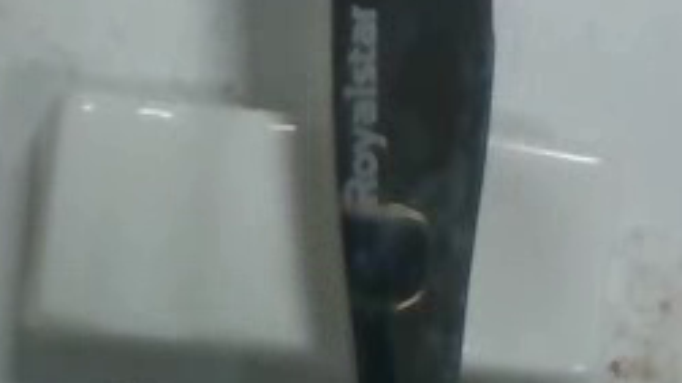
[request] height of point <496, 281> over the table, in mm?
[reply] 15 mm
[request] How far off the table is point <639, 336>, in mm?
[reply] 0 mm
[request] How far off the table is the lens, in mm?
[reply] 213 mm
